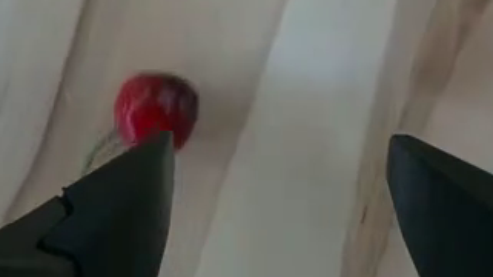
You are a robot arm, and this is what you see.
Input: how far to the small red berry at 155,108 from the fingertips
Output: 40 mm
